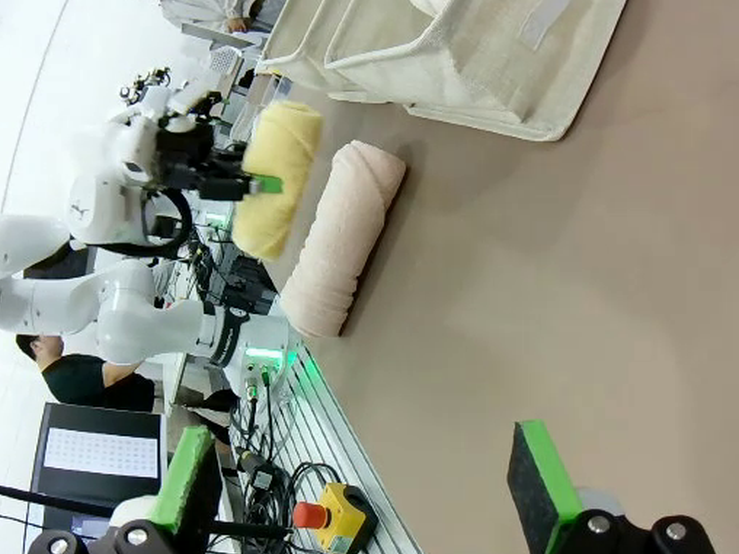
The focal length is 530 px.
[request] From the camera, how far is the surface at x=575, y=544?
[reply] ~94 mm.
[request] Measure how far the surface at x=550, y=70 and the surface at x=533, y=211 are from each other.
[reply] ~109 mm.
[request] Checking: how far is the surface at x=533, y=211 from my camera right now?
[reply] ~375 mm.
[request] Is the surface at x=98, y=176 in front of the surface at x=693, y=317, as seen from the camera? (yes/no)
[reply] No.
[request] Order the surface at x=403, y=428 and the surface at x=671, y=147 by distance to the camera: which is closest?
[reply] The surface at x=671, y=147.
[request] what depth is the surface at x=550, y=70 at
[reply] ~359 mm.
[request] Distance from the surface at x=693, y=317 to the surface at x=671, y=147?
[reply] ~108 mm.
